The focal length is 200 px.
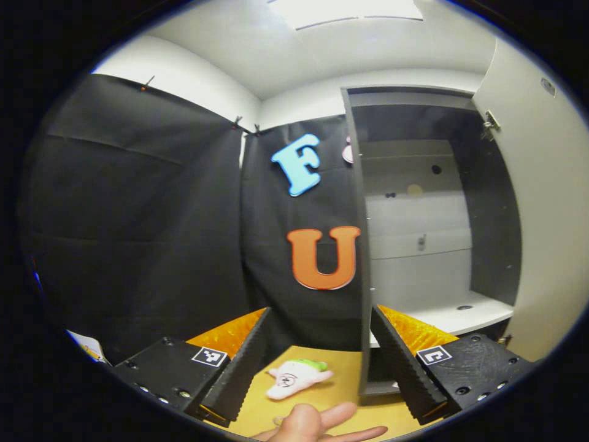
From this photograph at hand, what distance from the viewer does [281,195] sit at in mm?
899

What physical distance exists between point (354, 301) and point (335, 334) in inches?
7.35

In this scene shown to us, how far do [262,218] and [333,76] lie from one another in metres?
1.783

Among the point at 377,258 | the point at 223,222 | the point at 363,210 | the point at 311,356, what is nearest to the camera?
the point at 363,210

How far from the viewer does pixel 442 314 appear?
0.954 feet

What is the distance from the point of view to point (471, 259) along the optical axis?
15.00 inches

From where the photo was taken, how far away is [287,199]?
88.3cm

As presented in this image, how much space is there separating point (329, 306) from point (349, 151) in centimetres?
76.8

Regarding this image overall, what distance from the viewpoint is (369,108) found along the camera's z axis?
1.135 feet

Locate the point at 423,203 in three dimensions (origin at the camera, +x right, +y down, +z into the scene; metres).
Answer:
(0.369, -0.060, 0.472)

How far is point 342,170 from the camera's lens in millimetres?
810

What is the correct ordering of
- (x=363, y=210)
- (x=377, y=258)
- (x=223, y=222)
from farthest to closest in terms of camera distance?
(x=223, y=222) > (x=377, y=258) > (x=363, y=210)

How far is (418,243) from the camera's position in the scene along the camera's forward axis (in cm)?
45.8

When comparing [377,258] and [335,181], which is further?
[335,181]

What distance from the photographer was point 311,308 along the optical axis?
706 mm

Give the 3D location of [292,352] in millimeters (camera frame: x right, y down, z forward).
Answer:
(-36, 639, 664)

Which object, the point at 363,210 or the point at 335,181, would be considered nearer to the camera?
the point at 363,210

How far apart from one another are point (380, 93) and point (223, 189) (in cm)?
76.9

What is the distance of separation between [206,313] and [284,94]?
209.3 centimetres

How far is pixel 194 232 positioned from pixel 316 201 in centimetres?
54.1

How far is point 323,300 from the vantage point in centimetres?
69.5

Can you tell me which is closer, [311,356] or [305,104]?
[311,356]

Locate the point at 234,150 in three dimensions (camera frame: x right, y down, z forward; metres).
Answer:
(-0.328, -0.417, 0.933)
